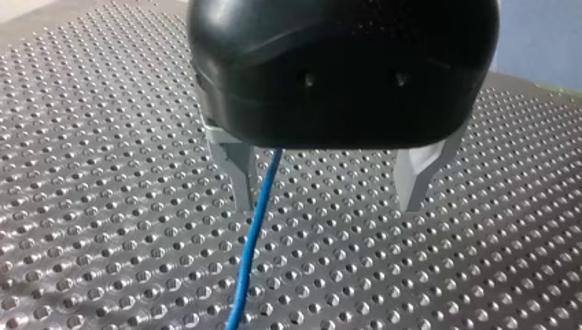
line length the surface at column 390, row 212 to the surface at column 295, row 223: 84 mm
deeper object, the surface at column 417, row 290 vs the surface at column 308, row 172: the surface at column 308, row 172
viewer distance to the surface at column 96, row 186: 318 mm
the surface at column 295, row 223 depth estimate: 322 mm
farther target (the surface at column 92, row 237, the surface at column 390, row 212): the surface at column 390, row 212
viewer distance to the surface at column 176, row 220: 303 mm
